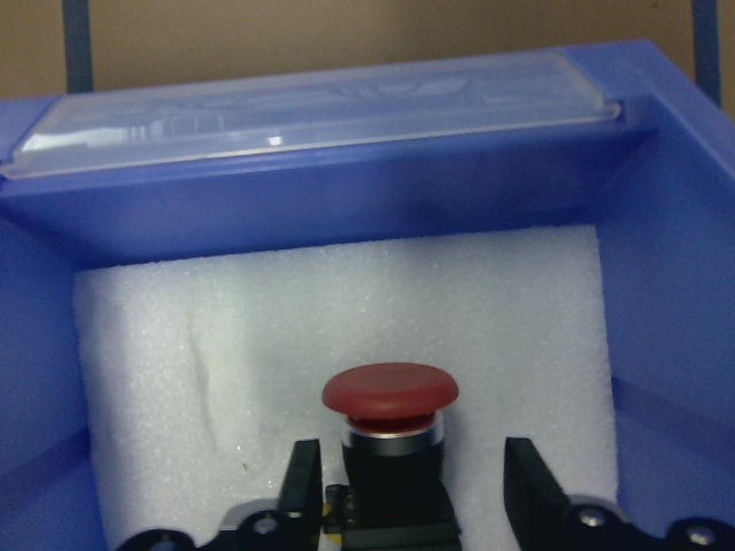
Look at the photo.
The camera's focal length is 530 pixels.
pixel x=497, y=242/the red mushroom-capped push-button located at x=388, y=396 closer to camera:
The red mushroom-capped push-button located at x=388, y=396
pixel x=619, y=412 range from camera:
6.8 inches
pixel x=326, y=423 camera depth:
6.8 inches
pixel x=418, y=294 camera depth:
6.8 inches
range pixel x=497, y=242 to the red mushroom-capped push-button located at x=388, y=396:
2.6 inches
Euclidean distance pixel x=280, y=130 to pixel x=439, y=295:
2.9 inches
